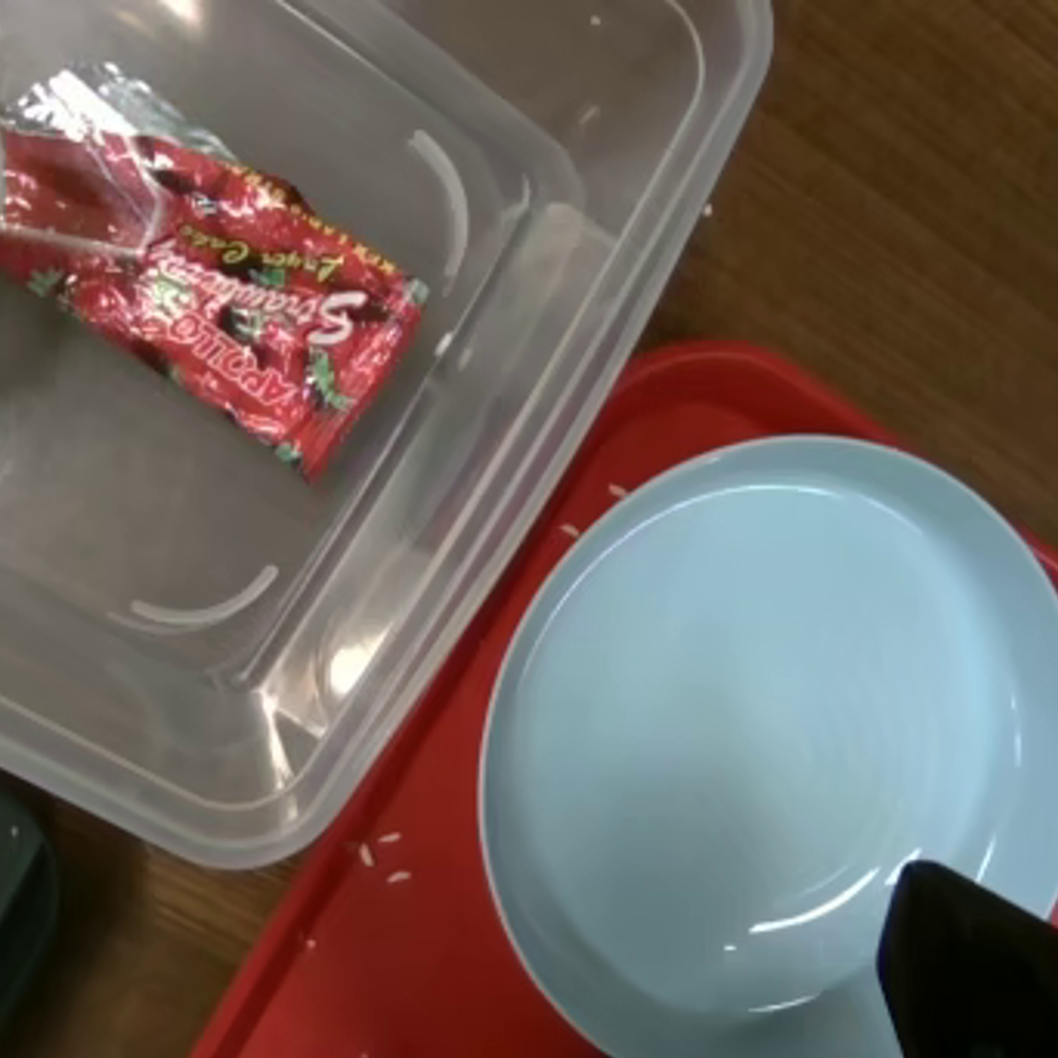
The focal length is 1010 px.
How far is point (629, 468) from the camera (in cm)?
28.5
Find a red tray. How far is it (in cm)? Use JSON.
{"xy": [385, 1016], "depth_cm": 28.0}
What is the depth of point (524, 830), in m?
0.279
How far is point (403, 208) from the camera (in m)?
0.265
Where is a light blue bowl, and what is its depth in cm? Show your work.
Pixel: (790, 700)
Endpoints: (548, 996), (1007, 527)
Size in the image = sqrt((1007 - 548)**2 + (996 - 527)**2) = 656 px
Physical size ~ 18.5 cm
Depth = focal length * physical size / size in the image = 1010 * 18.5 / 656 = 28.5 cm
